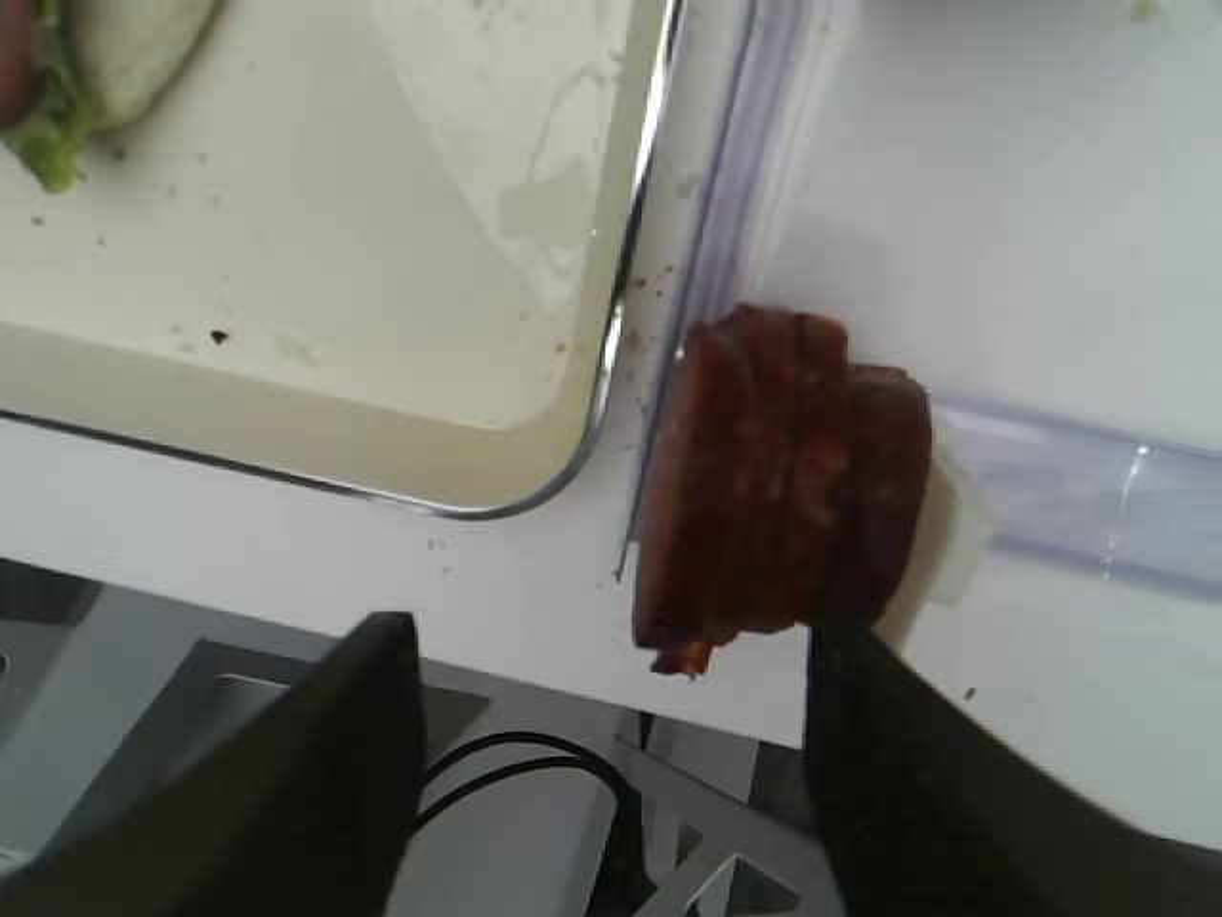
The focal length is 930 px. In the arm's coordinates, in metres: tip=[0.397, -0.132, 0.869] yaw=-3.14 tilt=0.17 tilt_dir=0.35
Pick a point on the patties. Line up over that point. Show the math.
Patties: at (783, 490)
Going straight down, the gripper lands at: (649, 544)
Offset right in the picture ≈ 0.020 m
Offset up in the picture ≈ 0.010 m
Picture right, in the arm's axes = (cos(yaw), sin(yaw)) = (cos(-3.14), sin(-3.14)) = (-1.000, -0.002)
Picture up, in the arm's axes = (-sin(yaw), cos(yaw)) = (0.002, -1.000)
Move = offset right * picture right + offset up * picture up = 0.020 * (-1.000, -0.002) + 0.010 * (0.002, -1.000) = (-0.020, -0.010) m
New position = tip + move = (0.397, -0.132) + (-0.020, -0.010) = (0.377, -0.142) m
Distance to move = sqrt((-0.020)^2 + (-0.010)^2) = 0.022 m
Lined up before moving (within 0.02 m)? 0.022 >= 0.02, so no
